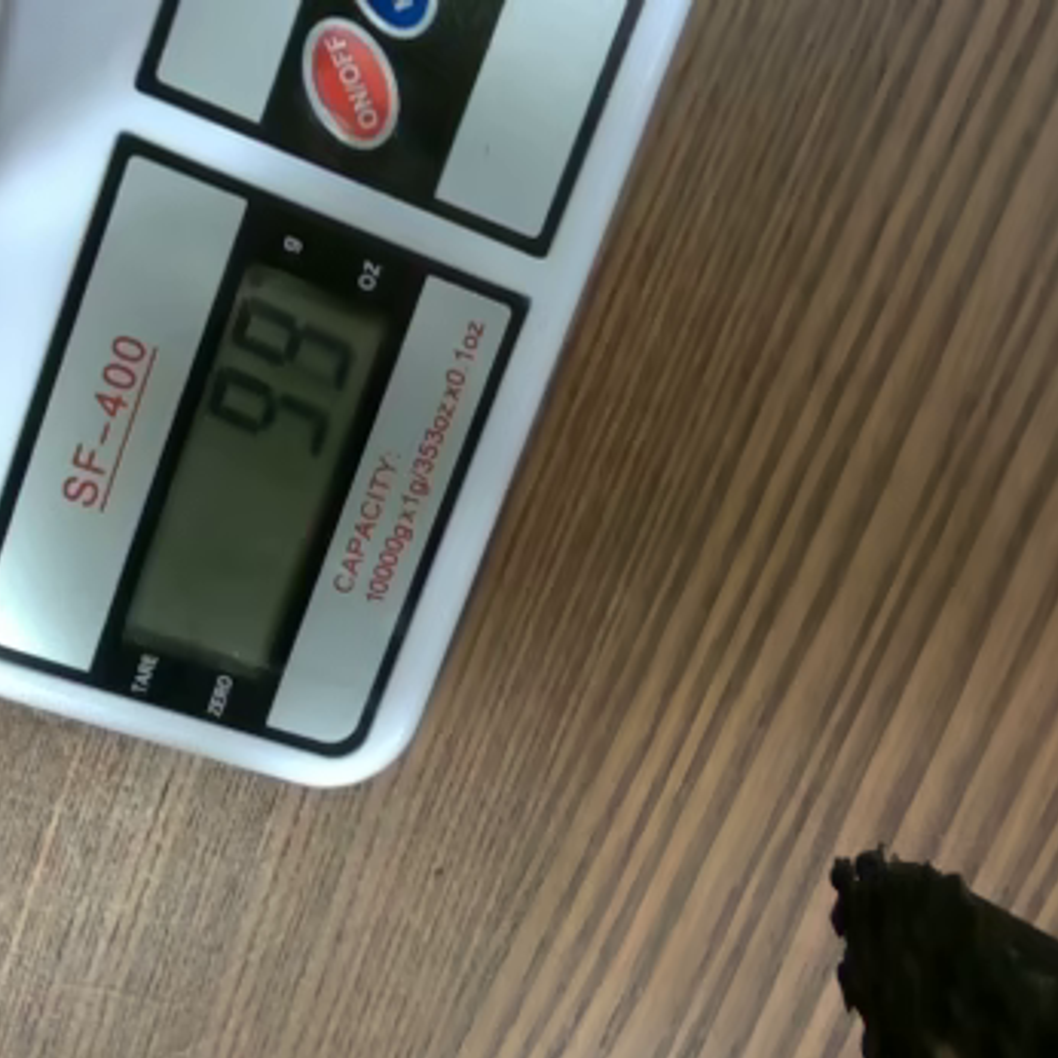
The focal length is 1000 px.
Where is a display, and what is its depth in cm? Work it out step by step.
Position in the image: (243, 509)
Opposite edges: (196, 659), (321, 292)
Apparent span = sqrt((321 - 196)**2 + (659 - 292)**2) = 388 px
True span ~ 5.1 cm
Distance from the camera = focal length * true span / apparent span = 1000 * 5.1 / 388 = 13.1 cm
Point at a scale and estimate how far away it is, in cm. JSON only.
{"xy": [108, 475], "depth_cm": 12.7}
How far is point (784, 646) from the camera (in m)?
0.156
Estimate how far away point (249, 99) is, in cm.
12.2
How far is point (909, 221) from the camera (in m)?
0.148
